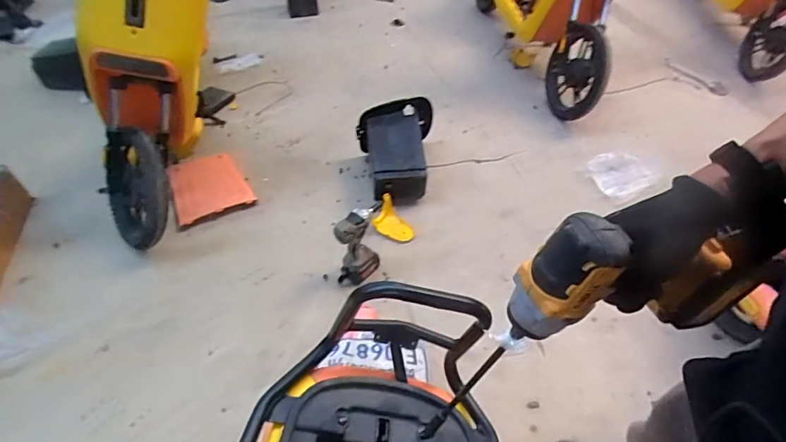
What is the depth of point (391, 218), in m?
1.60
